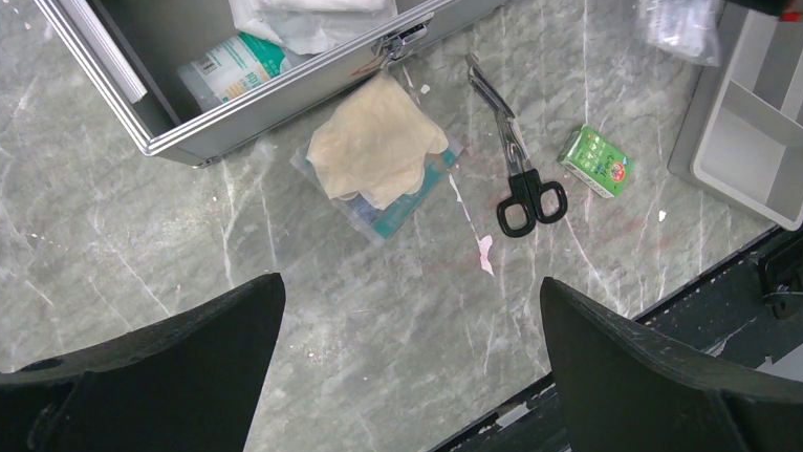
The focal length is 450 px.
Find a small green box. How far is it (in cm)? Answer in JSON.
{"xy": [598, 163], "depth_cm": 35.8}
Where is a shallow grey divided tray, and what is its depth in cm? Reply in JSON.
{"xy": [767, 101], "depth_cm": 41.7}
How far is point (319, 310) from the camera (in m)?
0.322
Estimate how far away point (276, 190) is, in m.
0.306
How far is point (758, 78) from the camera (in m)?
0.426
